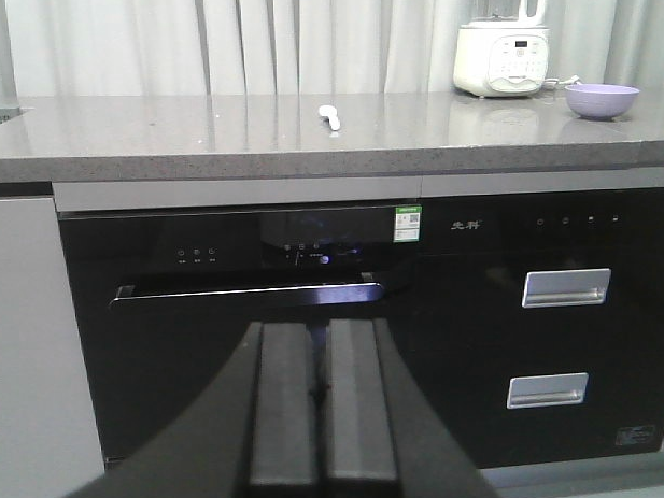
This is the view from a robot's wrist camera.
Query: Pick the nearer of pixel <306, 307> and pixel <376, 326>.
Result: pixel <376, 326>
Query: Is pixel <164, 459> nearer than 100 mm to the camera or not? (yes/no)
Result: yes
Query: What's the camera's distance to pixel <25, 323> in mm?
Result: 896 mm
Query: Depth estimate for pixel <385, 182>, please. (in mm)
Result: 886 mm
Query: Can you tell me whether pixel <290, 75> or pixel <541, 109> is closer to the camera?
Result: pixel <541, 109>
